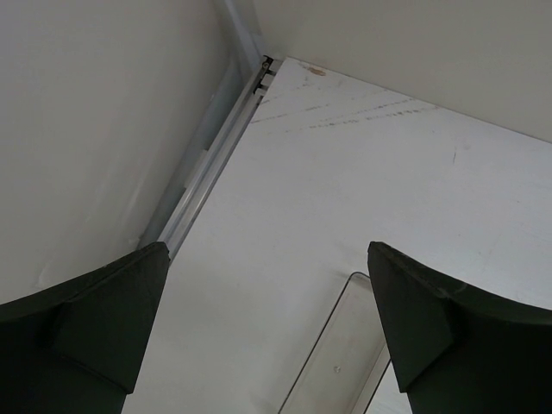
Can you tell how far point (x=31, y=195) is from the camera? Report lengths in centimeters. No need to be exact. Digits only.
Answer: 34
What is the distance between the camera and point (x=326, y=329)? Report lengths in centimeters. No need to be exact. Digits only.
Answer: 43
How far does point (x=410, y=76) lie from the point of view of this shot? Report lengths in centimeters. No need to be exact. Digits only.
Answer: 46
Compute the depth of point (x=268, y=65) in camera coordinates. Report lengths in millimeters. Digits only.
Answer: 562
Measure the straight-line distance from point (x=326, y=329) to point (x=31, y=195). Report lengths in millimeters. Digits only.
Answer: 367
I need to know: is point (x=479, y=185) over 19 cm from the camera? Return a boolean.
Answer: true
